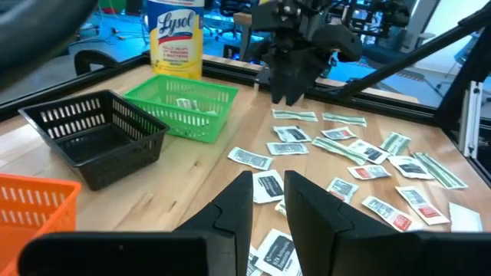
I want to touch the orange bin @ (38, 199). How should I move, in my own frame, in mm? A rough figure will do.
left by 195, down by 68 and forward by 89
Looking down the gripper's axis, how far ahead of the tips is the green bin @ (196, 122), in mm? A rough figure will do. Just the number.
255
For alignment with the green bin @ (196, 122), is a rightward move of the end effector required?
No.
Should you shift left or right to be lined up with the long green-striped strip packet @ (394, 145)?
right
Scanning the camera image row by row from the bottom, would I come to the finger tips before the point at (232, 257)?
No.
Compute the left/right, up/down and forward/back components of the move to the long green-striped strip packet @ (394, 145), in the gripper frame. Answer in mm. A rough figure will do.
right by 258, down by 106 and forward by 324
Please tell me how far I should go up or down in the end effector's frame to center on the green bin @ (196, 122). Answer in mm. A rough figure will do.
down by 44
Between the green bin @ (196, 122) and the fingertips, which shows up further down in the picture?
The fingertips.
